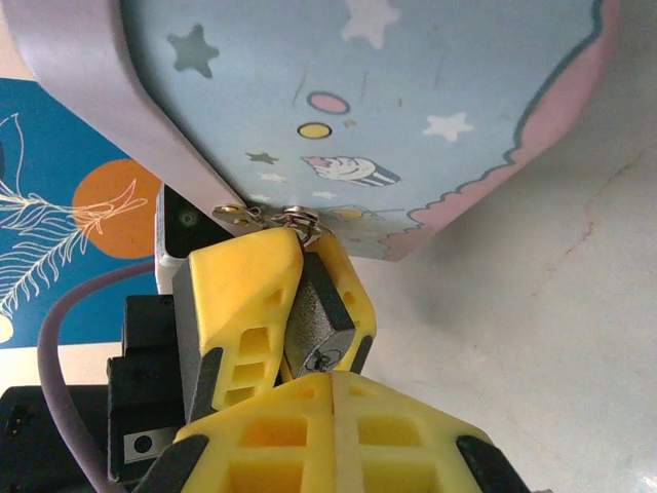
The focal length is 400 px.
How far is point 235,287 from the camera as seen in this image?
0.367 ft

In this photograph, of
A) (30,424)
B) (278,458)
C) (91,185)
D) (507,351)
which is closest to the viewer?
(278,458)

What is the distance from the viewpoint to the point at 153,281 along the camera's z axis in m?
0.68

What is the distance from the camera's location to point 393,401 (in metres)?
0.07

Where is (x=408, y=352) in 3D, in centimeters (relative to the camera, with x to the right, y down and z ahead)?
(4.9, 6.3, 23.6)

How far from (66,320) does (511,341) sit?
70.8 centimetres

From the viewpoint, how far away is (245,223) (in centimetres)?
13.0

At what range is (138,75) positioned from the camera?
0.206 ft

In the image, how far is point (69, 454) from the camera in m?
0.18

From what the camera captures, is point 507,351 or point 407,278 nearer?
point 507,351

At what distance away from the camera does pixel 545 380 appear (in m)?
0.14

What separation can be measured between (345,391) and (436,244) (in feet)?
0.46

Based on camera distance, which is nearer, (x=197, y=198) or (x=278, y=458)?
(x=278, y=458)

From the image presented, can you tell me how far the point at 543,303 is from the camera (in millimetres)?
141

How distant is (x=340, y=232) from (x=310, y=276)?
0.095 feet

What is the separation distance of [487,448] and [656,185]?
0.298 ft

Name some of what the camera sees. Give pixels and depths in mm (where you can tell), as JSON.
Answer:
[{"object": "padlock", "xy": [316, 320], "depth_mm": 108}, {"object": "pale blue cartoon tin", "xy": [390, 92]}]

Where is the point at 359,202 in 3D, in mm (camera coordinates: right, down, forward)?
(9, -11, 106)
